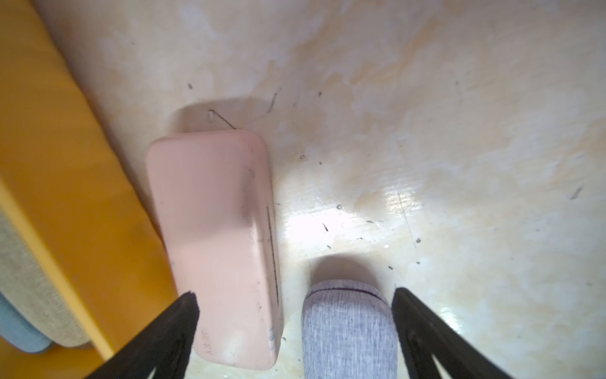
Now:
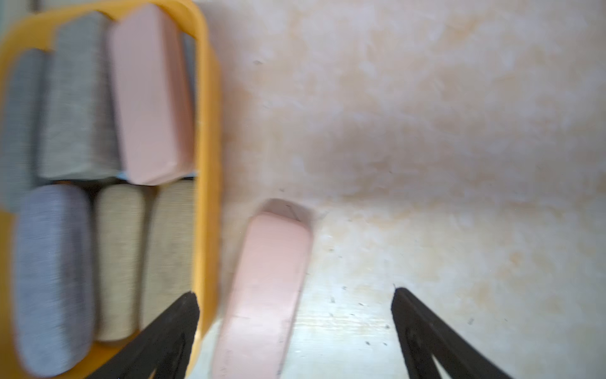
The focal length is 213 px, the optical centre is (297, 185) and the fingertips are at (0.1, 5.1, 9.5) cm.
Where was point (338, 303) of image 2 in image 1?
[334, 231]
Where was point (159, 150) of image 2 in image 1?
out of view
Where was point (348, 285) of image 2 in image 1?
[344, 201]
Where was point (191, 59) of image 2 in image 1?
out of view
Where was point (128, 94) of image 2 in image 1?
out of view
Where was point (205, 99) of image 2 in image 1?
out of view
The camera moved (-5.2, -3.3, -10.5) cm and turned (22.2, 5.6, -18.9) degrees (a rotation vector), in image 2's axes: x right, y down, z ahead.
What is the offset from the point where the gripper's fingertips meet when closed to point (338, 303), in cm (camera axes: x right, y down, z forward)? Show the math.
In image 1: (334, 231)
Lens distortion: small
With the camera's turn undone = (334, 231) rotated by (-22.2, -5.6, 18.9) degrees = (283, 337)
Disparity in x = 283 - 338 = -55 px
Pixels from centre = 283 - 297 = -14 px
Depth = (focal length × move right - pixels from centre × move ahead) / disparity = (213 × (-5.2) - (-14) × (-10.5)) / (-55) = (-1107.6 - 147) / (-55) = -1254.6 / (-55) = 22.8 cm
Right of the camera ≈ 4.4 cm
Down from the camera ≈ 11.8 cm
Offset = (right, down, depth) - fingertips = (4.4, 11.8, 22.8) - (0.1, 5.1, 9.5) = (4.3, 6.7, 13.3) cm
Between the fingers? no
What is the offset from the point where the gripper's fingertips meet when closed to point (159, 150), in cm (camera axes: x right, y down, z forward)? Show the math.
In image 1: out of view, so can't triangulate
Estimated depth ≈ 20.4 cm
Right of the camera ≈ -13.2 cm
Down from the camera ≈ -3.1 cm
Offset = (right, down, depth) - fingertips = (-13.2, -3.1, 20.4) - (0.1, 5.1, 9.5) = (-13.3, -8.2, 10.9) cm
Between the fingers? no
